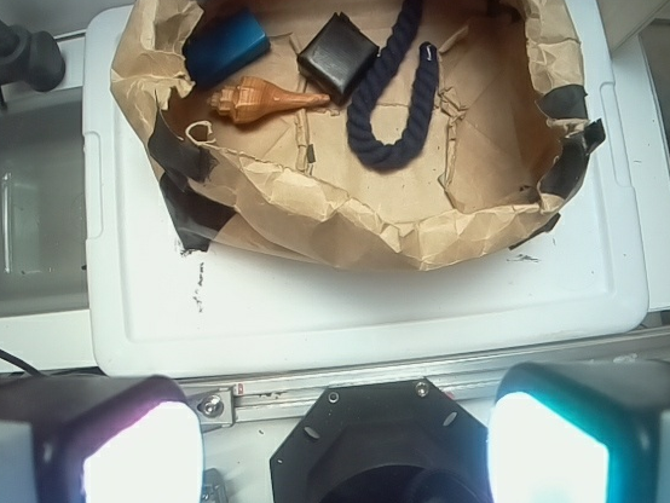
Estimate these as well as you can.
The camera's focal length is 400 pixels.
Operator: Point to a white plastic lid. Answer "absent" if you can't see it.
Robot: 364,308
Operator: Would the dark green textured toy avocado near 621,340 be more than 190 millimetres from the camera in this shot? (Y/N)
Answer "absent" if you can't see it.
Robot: absent
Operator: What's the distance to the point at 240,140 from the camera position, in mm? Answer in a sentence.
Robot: The point at 240,140 appears at a camera distance of 313 millimetres.
